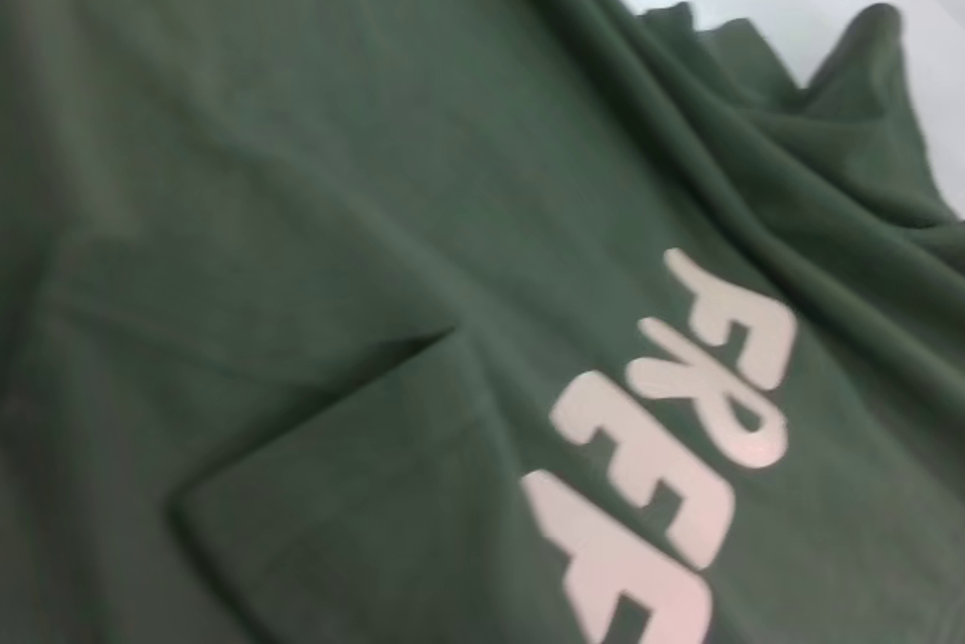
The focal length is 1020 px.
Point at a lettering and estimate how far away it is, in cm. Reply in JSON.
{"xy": [673, 462], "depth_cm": 26.7}
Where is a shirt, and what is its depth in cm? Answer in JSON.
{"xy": [256, 176], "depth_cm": 26.1}
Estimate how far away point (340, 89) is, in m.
0.30
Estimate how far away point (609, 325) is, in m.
0.29
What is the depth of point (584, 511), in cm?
24.3
